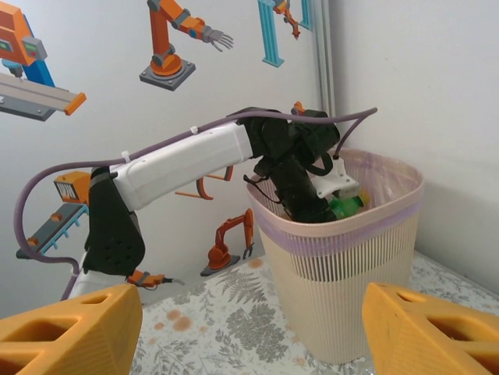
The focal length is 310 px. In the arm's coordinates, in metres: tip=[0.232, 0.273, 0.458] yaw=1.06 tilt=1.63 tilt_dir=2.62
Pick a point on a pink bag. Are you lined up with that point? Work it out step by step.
Pink bag: at (337, 237)
Going straight down, the gripper lands: below the image
Error right in the image ≈ 0.087 m
Error up in the image ≈ 0.271 m
Image right, in the arm's axes = (cos(yaw), sin(yaw)) = (cos(1.06), sin(1.06)) = (0.489, 0.872)
Image up, in the arm's axes = (-sin(yaw), cos(yaw)) = (-0.872, 0.489)
Move = error right × image right + error up × image up = 0.087 × (0.489, 0.872) + 0.271 × (-0.872, 0.489) = (-0.194, 0.208) m
Goal = tip + move = (0.232, 0.273) + (-0.194, 0.208) = (0.038, 0.481) m
Distance to move = √((-0.194)² + 0.208²) = 0.284 m
Lined up (within 0.02 m)? 0.284 ≥ 0.02, so no
